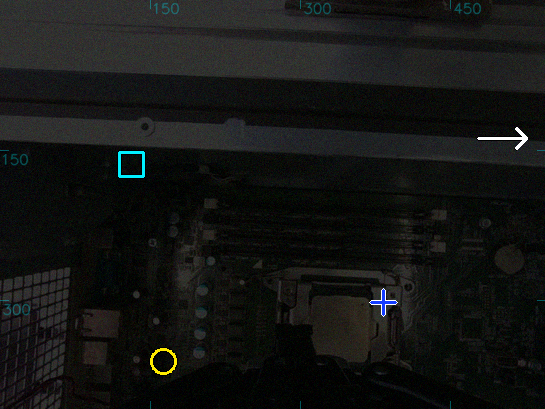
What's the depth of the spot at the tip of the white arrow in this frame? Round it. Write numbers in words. eight centimetres
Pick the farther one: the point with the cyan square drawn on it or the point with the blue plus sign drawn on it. the point with the blue plus sign drawn on it
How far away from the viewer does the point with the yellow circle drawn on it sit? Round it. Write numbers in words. twenty-three centimetres
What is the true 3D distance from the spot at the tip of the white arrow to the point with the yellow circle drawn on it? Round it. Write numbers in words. twenty-three centimetres
